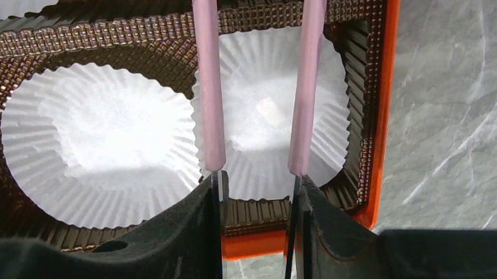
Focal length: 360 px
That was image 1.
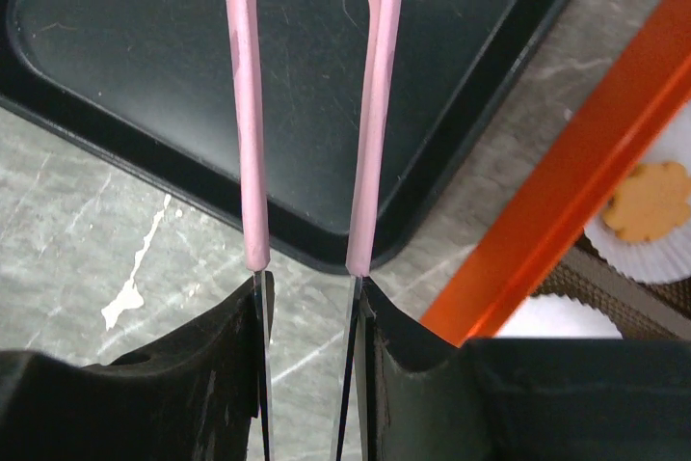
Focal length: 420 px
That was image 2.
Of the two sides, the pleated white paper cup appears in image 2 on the right.
